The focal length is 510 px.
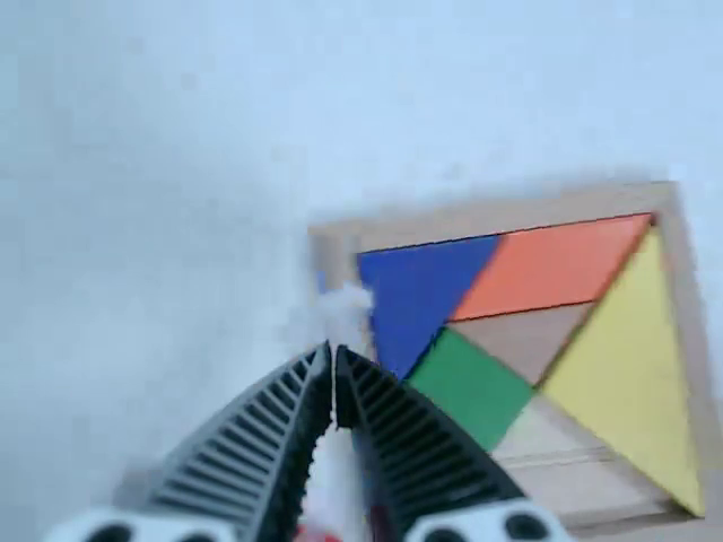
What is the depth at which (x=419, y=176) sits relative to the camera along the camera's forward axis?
17.3cm

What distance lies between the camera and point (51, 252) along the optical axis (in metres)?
0.166

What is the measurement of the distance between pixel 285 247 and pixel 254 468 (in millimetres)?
91

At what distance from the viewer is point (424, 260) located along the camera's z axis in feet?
0.549

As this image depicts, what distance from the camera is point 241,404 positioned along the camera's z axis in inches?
4.01

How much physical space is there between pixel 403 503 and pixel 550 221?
120 mm

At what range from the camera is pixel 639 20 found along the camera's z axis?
0.179m

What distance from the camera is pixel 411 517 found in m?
0.079

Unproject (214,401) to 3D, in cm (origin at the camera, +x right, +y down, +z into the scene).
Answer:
(-4.8, 4.2, 16.7)

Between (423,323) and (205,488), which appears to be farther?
(423,323)

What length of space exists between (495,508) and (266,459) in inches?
1.56

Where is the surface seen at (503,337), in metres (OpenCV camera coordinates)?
(0.047, 0.021, 0.169)

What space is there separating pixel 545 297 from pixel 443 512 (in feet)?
0.352

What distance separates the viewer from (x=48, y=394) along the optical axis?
0.165 m

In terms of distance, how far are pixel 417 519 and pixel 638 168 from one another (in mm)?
152

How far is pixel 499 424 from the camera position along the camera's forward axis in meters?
0.166

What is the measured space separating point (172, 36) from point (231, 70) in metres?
0.022

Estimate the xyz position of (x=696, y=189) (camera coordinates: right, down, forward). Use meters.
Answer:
(0.117, -0.029, 0.179)

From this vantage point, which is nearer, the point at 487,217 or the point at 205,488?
the point at 205,488

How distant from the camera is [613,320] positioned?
173 mm
